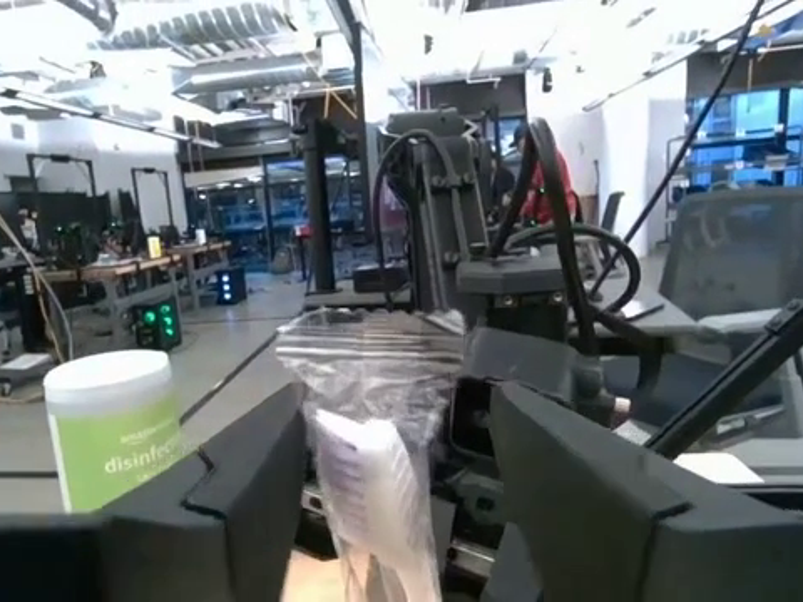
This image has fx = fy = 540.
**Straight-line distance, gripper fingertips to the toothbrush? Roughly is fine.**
20 millimeters

